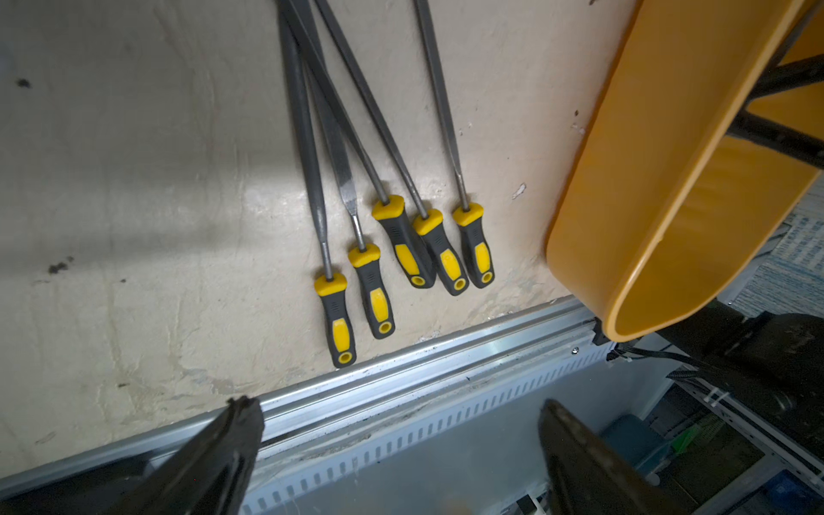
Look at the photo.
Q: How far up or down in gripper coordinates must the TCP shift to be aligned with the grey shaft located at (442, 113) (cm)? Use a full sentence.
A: The up/down move of the end effector in its own frame that lines it up with the grey shaft located at (442, 113) is 8 cm up.
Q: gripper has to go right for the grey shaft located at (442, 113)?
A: Yes.
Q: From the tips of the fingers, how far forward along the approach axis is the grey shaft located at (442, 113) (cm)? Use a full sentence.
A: Along the gripper's pointing direction, the grey shaft located at (442, 113) lies ahead of the fingertips by 8 cm.
